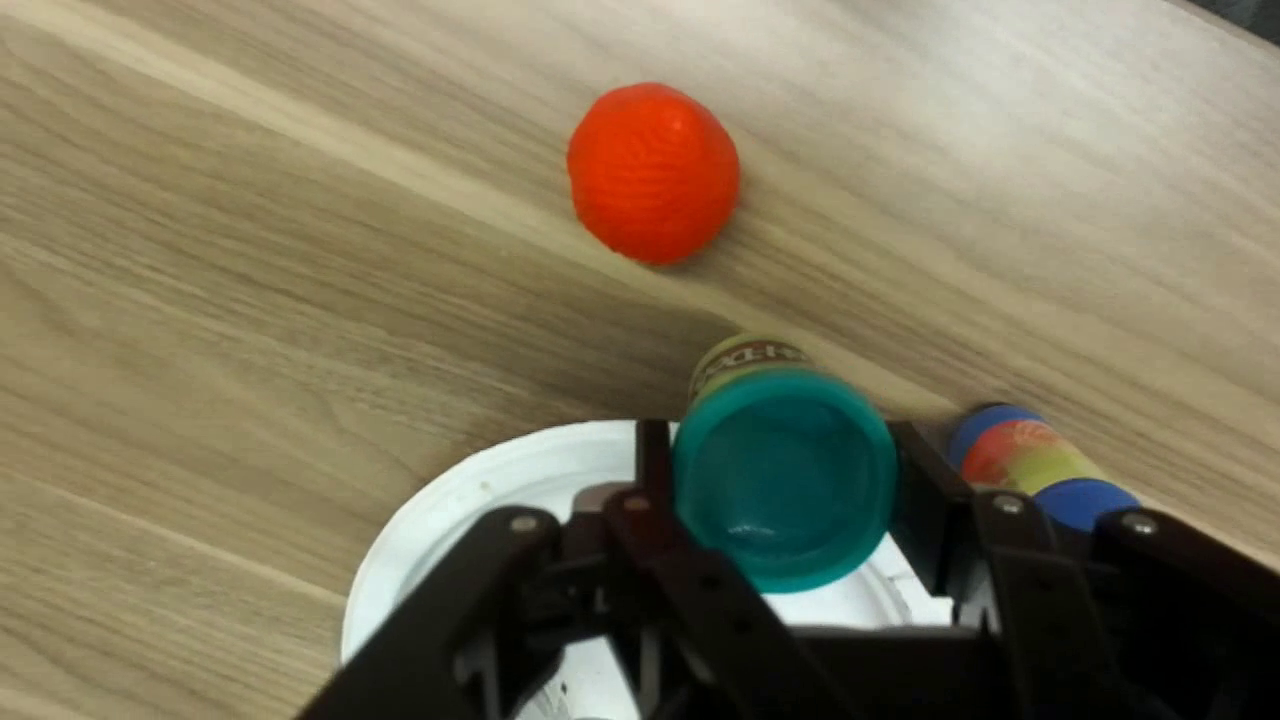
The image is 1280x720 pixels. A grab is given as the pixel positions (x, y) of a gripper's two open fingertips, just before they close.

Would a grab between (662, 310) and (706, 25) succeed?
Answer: Yes

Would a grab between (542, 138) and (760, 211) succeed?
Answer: Yes

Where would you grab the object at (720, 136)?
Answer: [[536, 125], [767, 219]]

